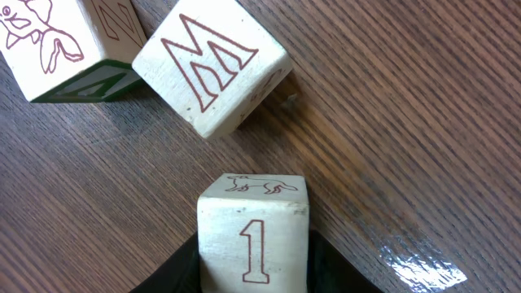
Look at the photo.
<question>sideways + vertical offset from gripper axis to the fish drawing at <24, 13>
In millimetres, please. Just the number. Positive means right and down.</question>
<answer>[-63, -74]</answer>
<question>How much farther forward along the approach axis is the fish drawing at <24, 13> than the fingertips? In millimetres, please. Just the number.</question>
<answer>7</answer>
